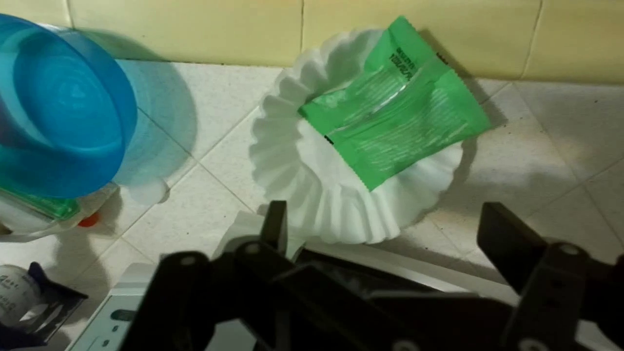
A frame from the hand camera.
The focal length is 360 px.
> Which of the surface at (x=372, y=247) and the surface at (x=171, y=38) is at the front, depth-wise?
the surface at (x=171, y=38)
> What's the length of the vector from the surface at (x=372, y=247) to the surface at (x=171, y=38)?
21.2 cm
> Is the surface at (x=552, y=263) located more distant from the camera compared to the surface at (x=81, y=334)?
no
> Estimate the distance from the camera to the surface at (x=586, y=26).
23.5 cm
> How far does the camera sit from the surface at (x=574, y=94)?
25.6 cm
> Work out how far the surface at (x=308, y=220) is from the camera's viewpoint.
25.9 cm
